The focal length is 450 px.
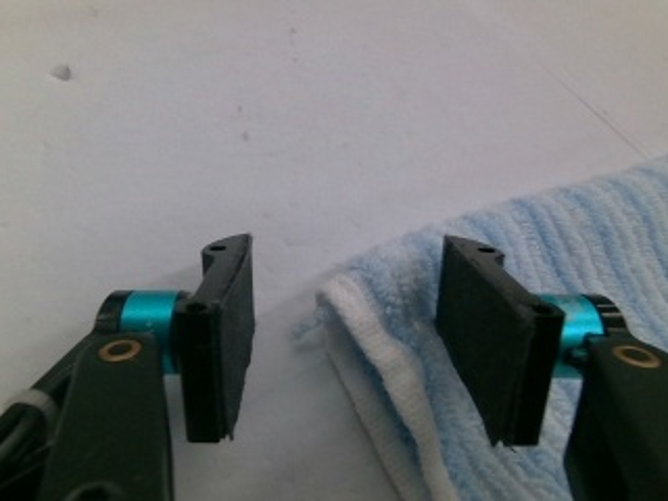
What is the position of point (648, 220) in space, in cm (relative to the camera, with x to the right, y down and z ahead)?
(10.4, -1.0, 15.7)

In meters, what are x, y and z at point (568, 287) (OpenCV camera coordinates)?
(0.065, 0.010, 0.130)

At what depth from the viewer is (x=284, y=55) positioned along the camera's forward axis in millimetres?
166

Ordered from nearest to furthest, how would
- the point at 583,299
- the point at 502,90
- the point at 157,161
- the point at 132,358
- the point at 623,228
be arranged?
the point at 132,358 < the point at 583,299 < the point at 157,161 < the point at 623,228 < the point at 502,90

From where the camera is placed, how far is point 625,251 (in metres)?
0.145

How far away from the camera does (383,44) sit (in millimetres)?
187

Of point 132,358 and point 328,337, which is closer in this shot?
point 132,358

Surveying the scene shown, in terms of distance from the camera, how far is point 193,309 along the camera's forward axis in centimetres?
6.8

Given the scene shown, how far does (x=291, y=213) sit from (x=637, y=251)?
4.30 inches

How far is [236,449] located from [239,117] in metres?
0.098

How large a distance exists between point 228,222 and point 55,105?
0.063 meters

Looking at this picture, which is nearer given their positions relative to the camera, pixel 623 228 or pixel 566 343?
pixel 566 343

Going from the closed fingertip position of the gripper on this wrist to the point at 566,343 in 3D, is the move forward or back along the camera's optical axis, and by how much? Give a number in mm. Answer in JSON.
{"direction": "back", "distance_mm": 37}

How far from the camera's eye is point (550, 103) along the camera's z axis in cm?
19.6

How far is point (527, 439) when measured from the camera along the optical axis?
7.5 cm

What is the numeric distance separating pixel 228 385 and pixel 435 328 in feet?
0.165

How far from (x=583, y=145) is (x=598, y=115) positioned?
0.085ft

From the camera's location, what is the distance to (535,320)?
0.070 metres

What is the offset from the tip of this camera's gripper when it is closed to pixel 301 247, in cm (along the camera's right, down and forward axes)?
(-1.1, -0.8, 0.9)

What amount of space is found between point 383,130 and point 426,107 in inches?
1.01

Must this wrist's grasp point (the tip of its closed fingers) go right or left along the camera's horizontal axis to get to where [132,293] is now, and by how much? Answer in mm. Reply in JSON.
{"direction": "left", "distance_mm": 37}

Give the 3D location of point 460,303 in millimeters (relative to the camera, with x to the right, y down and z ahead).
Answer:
(25, 11, 92)

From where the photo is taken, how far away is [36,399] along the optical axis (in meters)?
0.061

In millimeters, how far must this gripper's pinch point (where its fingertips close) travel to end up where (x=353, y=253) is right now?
15

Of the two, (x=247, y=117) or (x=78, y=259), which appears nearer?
(x=78, y=259)

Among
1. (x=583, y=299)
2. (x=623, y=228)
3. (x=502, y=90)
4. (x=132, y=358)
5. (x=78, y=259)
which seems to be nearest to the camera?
(x=132, y=358)

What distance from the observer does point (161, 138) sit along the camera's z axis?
0.426ft
